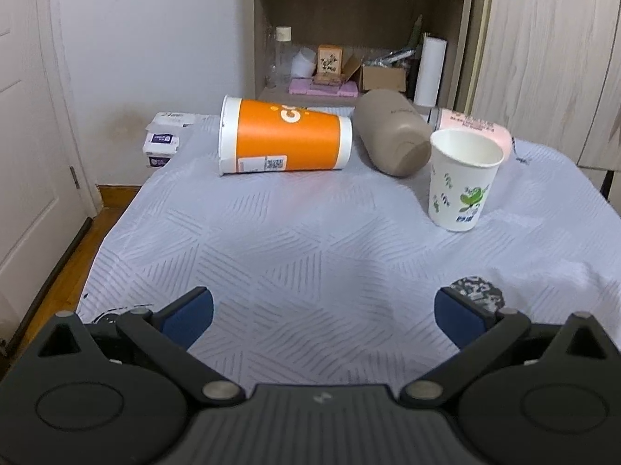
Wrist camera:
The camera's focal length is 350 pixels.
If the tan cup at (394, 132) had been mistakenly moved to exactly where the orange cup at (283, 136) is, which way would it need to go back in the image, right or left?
right
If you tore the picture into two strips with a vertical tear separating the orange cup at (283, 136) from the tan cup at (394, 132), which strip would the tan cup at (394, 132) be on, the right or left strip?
right
